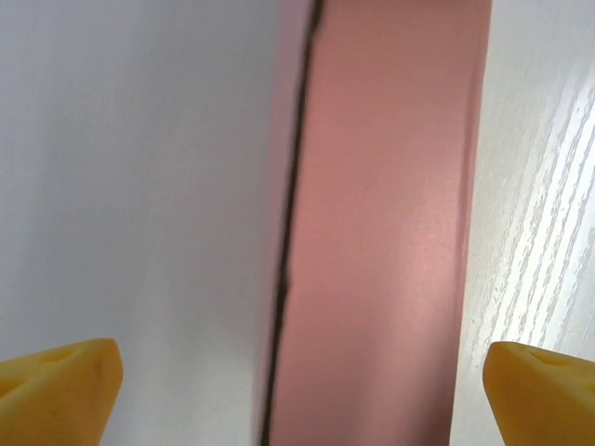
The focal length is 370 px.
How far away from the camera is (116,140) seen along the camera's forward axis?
19.3cm

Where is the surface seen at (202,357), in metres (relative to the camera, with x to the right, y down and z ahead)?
(-0.050, 0.073, 0.197)

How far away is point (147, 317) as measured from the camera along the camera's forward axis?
201 mm

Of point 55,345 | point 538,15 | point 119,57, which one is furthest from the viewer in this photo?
point 55,345

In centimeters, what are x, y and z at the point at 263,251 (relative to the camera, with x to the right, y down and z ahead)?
(-1.5, 1.4, 18.3)

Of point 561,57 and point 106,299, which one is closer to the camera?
point 561,57

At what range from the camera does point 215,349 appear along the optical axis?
19.5 centimetres

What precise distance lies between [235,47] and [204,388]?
0.178m

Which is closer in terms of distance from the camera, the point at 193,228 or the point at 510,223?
the point at 510,223

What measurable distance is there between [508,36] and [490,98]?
1.02 inches

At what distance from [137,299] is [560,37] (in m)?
0.235

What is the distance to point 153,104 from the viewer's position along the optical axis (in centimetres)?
18.6

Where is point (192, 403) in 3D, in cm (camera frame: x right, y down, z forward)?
(-5.6, 10.1, 20.2)

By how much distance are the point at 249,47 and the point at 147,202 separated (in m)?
0.094

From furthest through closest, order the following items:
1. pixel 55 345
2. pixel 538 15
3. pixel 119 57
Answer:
1. pixel 55 345
2. pixel 119 57
3. pixel 538 15

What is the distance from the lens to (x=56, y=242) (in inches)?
8.15

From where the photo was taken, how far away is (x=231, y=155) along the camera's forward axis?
7.13 inches

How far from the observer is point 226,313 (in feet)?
0.628

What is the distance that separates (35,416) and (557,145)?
0.639 ft

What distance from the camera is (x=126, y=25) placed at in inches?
7.26

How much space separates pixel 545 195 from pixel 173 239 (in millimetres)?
178

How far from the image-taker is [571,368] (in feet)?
0.254

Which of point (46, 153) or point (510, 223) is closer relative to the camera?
point (510, 223)
